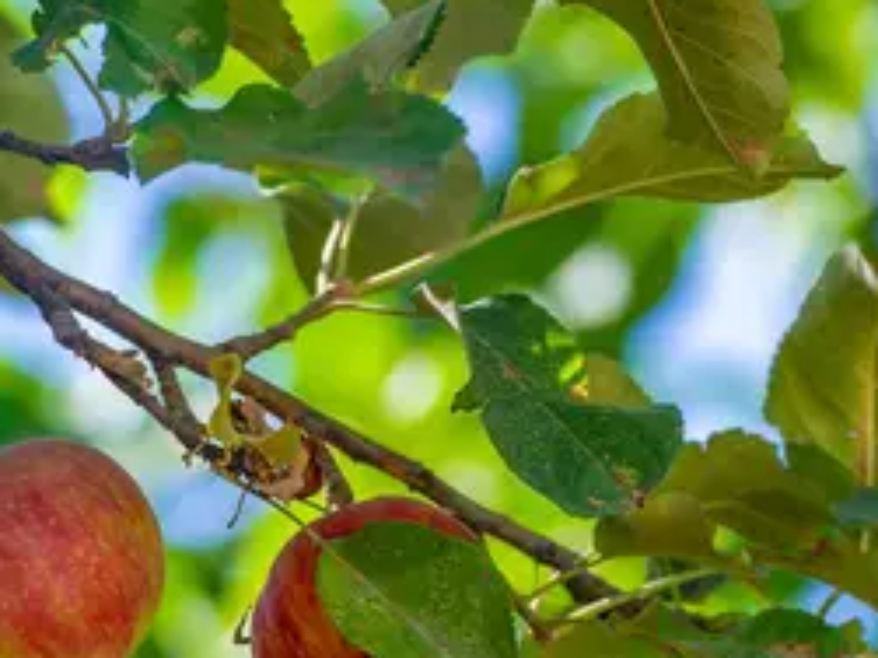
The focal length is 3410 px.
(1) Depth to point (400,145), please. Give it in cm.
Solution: 66.3
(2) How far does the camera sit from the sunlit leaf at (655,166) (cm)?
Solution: 76.5
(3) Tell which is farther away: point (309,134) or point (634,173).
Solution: point (634,173)
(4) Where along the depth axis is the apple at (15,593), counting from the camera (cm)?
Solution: 73.5
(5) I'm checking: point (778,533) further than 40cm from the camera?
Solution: yep
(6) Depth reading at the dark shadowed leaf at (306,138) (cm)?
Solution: 65.9
